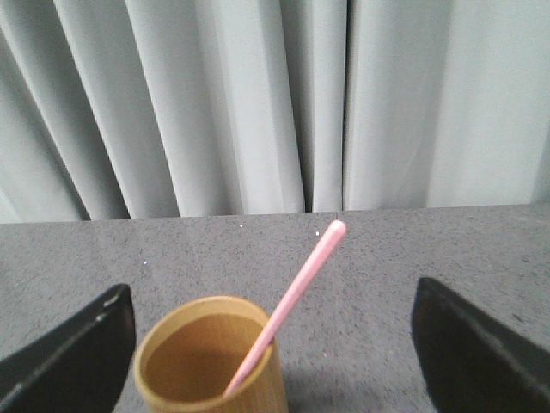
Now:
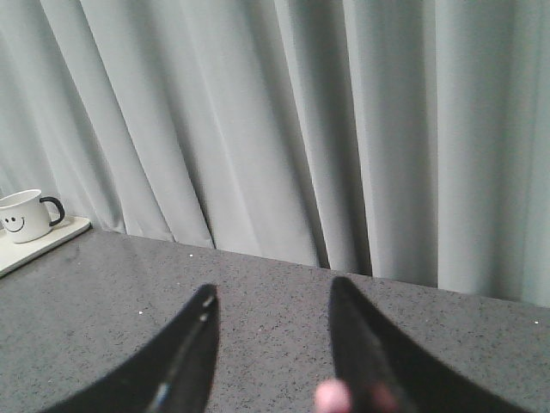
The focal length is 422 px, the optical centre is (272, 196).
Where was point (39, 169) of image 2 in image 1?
out of view
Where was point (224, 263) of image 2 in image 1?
out of view
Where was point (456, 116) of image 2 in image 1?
[157, 77]
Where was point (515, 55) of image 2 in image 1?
[192, 27]
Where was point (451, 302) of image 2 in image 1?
[185, 226]
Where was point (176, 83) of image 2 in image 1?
out of view
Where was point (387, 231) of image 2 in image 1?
[132, 179]
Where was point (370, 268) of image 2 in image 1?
[128, 214]
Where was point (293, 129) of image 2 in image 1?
[26, 94]
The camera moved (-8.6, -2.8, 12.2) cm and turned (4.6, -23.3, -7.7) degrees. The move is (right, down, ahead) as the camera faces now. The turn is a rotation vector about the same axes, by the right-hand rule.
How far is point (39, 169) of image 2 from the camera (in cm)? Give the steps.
Same point in image 1: out of view, so can't triangulate
Depth ≈ 95.6 cm
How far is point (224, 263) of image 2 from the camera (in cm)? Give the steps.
Same point in image 1: out of view, so can't triangulate
Depth ≈ 65.9 cm
